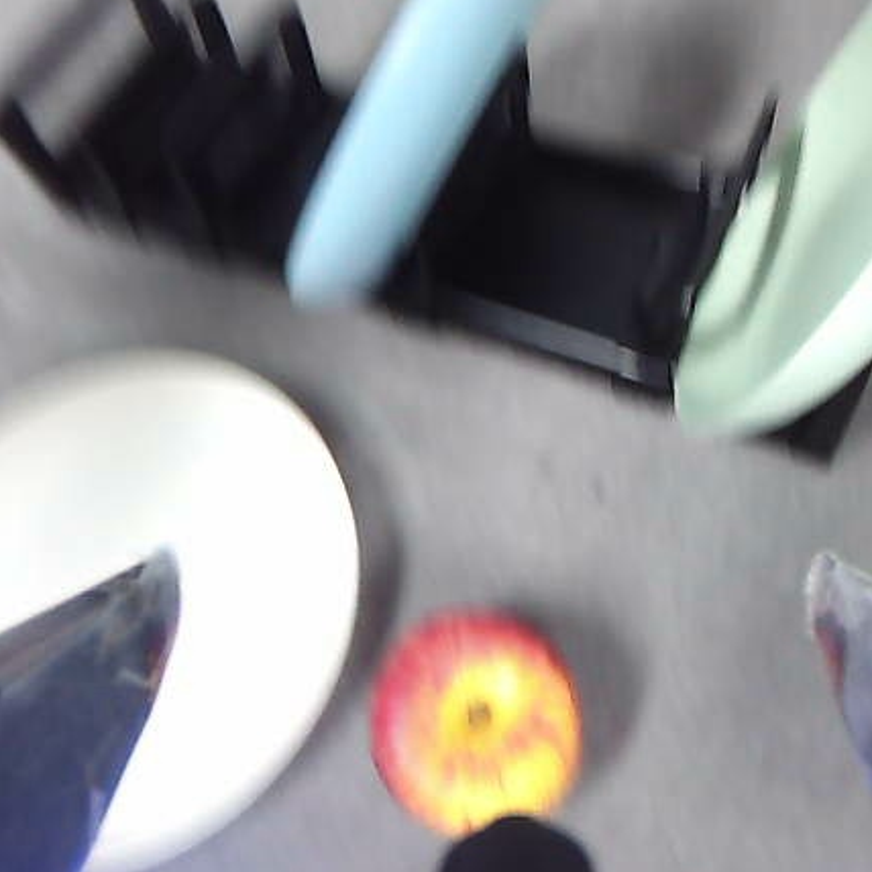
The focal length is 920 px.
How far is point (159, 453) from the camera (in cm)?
40.5
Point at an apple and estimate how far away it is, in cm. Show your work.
Location: (473, 701)
Edge pixels: (371, 722), (579, 722)
Apparent size = 579 − 371 = 208 px
Real size ≈ 6.5 cm
Distance = focal length × real size ÷ apparent size = 920 × 6.5 ÷ 208 = 28.8 cm
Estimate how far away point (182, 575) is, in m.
0.380
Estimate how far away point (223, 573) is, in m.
0.379
